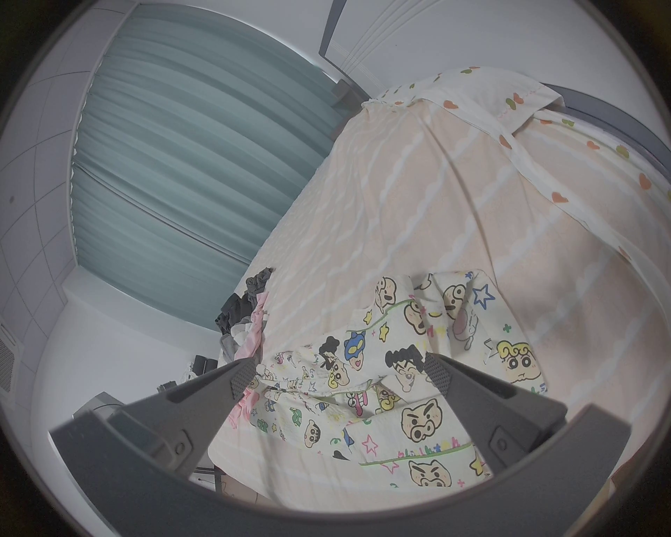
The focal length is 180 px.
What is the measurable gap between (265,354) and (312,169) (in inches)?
52.27

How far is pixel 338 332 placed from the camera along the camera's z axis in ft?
1.03

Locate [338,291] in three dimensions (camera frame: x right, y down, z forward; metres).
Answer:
(0.007, 0.046, 0.366)

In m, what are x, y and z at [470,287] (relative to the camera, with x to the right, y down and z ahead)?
(0.149, 0.020, 0.172)

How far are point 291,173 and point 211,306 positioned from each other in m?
1.91

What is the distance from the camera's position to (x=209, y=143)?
1.01 m

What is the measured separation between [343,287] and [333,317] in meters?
0.06

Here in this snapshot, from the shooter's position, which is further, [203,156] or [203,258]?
[203,258]

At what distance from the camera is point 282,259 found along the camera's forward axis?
2.604 ft

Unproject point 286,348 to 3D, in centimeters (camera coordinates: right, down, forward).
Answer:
(-12.9, 20.9, 44.5)

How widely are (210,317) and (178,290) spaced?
1.969 ft

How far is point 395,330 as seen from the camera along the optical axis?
18.1 centimetres

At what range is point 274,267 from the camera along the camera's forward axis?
84.0 cm

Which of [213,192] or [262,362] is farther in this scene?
[213,192]

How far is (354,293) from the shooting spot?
32.8cm

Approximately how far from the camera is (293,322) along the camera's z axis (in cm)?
47.4

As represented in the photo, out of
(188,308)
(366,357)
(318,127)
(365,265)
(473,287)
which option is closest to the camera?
(473,287)

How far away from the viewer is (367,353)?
0.698ft

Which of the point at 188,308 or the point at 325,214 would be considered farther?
the point at 188,308

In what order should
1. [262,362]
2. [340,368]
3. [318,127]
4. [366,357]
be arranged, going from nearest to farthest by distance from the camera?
[366,357], [340,368], [262,362], [318,127]

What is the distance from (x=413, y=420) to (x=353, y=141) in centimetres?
62.8

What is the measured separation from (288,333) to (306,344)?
0.11m

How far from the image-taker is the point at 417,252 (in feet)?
0.79
